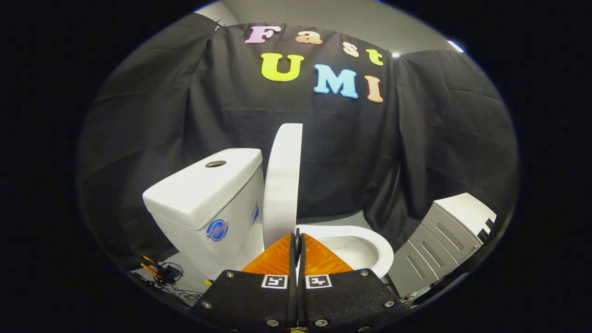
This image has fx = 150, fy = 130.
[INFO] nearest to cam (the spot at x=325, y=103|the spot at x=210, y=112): spot at x=210, y=112
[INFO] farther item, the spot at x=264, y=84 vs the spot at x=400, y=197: spot at x=400, y=197
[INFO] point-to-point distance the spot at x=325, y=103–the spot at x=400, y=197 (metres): 1.002
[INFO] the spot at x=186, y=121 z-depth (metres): 0.745
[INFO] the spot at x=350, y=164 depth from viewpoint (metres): 1.117
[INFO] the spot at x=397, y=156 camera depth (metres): 1.059
